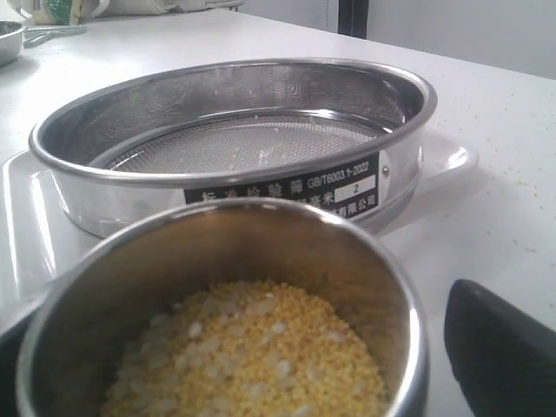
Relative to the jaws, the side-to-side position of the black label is 2.7 cm right.
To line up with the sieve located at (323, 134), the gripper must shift right.
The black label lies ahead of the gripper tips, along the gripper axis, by 5.1 cm.
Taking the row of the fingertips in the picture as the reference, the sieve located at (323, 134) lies above it.
